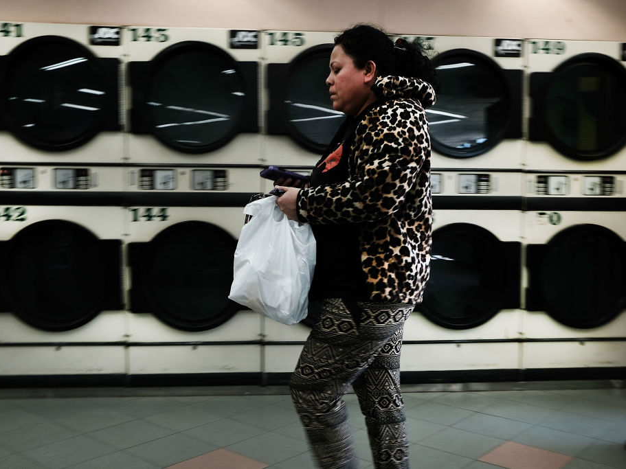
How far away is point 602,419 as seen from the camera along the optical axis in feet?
9.90

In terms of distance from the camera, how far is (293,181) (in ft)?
5.60

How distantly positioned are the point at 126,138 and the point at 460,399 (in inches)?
89.1

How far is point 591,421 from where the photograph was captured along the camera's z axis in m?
2.99

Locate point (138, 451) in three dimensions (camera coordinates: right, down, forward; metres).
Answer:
(-0.73, 0.91, 2.60)

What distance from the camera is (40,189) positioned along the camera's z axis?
3.26 meters

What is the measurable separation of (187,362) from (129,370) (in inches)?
12.3

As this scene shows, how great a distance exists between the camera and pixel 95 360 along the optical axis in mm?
3359

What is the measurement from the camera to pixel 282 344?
3.37 meters

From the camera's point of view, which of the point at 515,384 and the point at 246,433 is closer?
the point at 246,433

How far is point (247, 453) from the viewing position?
8.51ft

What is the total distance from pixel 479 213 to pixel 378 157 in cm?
209

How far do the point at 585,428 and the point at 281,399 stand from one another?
1.51 meters

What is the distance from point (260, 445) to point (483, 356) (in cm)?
146

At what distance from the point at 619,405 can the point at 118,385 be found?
2.68 metres

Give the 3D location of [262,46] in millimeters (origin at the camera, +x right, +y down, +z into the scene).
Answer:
(-268, -995, 3263)

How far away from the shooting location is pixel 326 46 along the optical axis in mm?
3271

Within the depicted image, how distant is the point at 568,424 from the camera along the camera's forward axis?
2958 mm

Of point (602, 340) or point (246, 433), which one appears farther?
point (602, 340)

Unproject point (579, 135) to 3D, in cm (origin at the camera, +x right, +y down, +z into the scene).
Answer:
(152, -57, 350)

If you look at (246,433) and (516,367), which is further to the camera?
(516,367)
